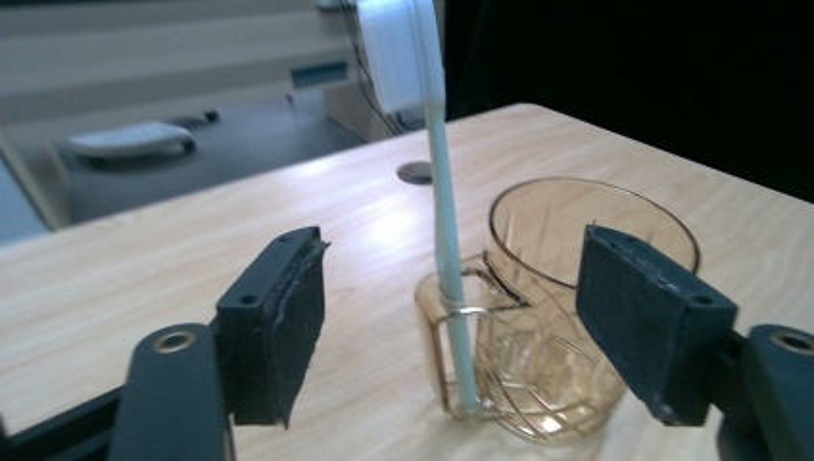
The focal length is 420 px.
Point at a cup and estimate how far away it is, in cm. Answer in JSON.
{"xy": [551, 387], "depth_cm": 17.0}
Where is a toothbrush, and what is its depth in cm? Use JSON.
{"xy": [396, 22], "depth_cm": 9.7}
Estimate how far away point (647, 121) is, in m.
1.135
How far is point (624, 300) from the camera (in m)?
0.082
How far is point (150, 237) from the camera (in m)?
0.320
